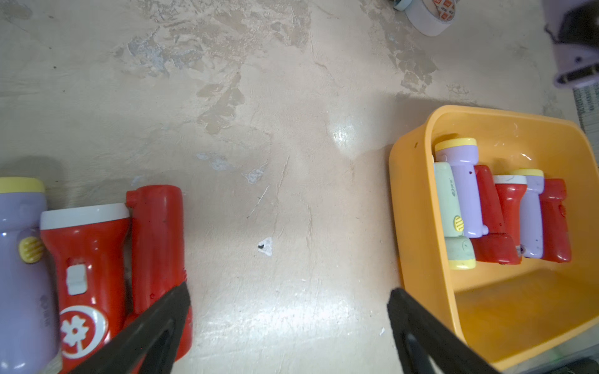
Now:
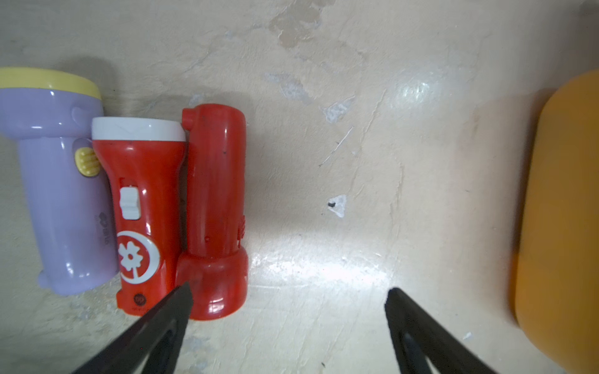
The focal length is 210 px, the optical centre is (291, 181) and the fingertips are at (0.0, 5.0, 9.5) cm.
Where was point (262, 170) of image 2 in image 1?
[200, 228]
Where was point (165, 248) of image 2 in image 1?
[111, 315]
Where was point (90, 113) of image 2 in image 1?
[36, 207]
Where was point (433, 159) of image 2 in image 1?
[330, 199]
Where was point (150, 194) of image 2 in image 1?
[96, 268]
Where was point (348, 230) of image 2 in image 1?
[277, 265]
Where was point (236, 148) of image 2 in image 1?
[174, 216]
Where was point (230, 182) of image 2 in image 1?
[171, 244]
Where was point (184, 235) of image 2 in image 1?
[130, 298]
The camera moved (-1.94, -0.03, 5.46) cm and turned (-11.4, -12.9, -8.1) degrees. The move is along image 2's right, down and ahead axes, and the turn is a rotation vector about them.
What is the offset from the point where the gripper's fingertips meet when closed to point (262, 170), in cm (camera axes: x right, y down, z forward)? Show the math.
Match in image 1: (200, 228)
Lens distortion: small
Corrected for the turn = (200, 228) rotated by (11.4, 12.9, 8.1) degrees = (251, 175)
Disparity in x = 251 − 262 = -11 px
Pixels from centre = 251 − 291 = -40 px
Depth = (focal length × move right − pixels from centre × move ahead) ÷ disparity = (210 × (-1.94) − (-40) × 5.46) ÷ (-11) = (-407.4 − (-218.4)) ÷ (-11) = -189 ÷ (-11) = 17.2 cm
Right of the camera = (x − centre x) × depth ÷ focal length = (262 − 291) × 17.2 ÷ 210 = -2.4 cm
Down from the camera = (y − centre y) × depth ÷ focal length = (170 − 181) × 17.2 ÷ 210 = -0.9 cm
From the fingertips = (right, down, depth) − fingertips = (-2.4, -0.9, 17.2) − (0.0, 5.0, 9.5) = (-2.4, -5.9, 7.7) cm
Is that point where the fingertips would close? no
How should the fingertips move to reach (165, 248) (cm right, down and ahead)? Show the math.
Match in image 1: (111, 315)
Lens distortion: small, but non-square pixels can throw off triangulation
Estimated depth ≈ 12.7 cm
Right of the camera ≈ -7.6 cm
Down from the camera ≈ 3.8 cm
From the fingertips = (right, down, depth) − fingertips = (-7.6, 3.8, 12.7) − (0.0, 5.0, 9.5) = (-7.6, -1.2, 3.2) cm
Is that point where the fingertips would close? no
